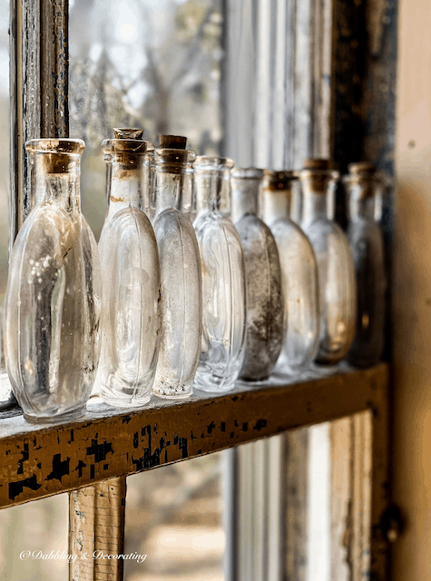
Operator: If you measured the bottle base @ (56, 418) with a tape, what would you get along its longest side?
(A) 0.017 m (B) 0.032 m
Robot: B
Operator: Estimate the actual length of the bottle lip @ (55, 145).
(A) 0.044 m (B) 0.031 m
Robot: B
